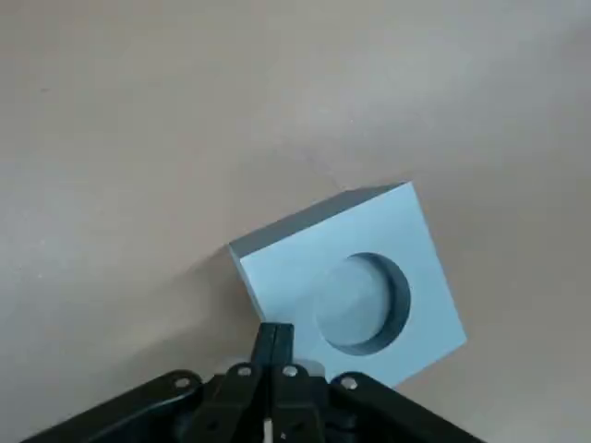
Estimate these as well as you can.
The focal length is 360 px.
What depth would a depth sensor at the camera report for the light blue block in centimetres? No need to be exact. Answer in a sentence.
The light blue block sits 18 centimeters from the camera.
